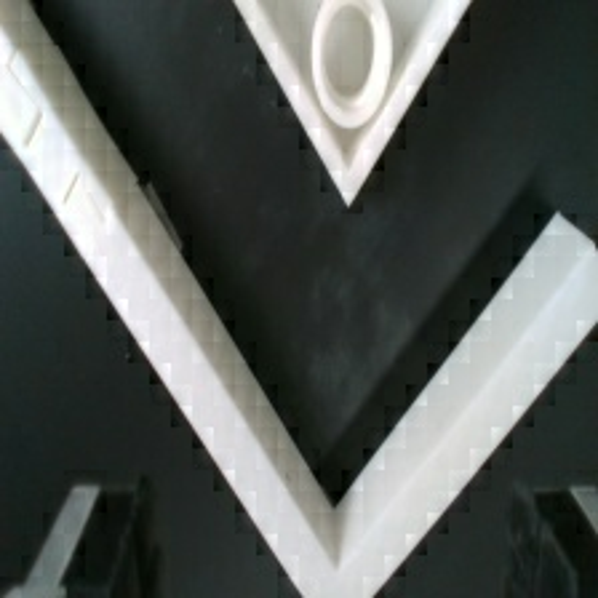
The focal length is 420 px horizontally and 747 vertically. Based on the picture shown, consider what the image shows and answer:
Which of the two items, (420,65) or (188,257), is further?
(188,257)

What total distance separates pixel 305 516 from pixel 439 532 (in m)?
0.087

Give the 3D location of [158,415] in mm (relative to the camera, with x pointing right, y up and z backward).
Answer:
(-80, -38, -235)

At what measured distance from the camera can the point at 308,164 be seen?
8.18 inches

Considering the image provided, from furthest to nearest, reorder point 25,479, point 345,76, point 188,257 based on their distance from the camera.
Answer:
point 25,479 > point 188,257 > point 345,76

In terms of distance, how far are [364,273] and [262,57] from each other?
79mm

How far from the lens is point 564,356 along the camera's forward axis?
0.197 metres

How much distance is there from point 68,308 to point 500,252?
0.225 meters

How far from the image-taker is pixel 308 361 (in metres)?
0.228

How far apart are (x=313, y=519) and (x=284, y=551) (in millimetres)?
18

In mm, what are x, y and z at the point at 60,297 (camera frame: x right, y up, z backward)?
(-128, -1, -222)

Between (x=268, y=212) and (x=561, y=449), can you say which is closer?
(x=268, y=212)

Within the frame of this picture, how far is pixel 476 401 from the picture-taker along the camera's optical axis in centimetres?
20.2

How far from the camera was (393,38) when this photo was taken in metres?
0.194

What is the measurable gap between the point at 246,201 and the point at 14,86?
103 mm

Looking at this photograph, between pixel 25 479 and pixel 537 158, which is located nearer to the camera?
pixel 537 158

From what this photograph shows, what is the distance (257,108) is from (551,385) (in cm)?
17.7

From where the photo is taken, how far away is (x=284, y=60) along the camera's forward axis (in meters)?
0.172

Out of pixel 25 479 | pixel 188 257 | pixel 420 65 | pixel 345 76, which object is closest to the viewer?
pixel 420 65

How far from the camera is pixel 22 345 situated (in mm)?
227

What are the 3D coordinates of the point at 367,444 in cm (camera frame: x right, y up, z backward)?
(3.6, -4.7, -23.7)

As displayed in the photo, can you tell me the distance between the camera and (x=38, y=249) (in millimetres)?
217

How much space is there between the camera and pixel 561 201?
21.1 cm
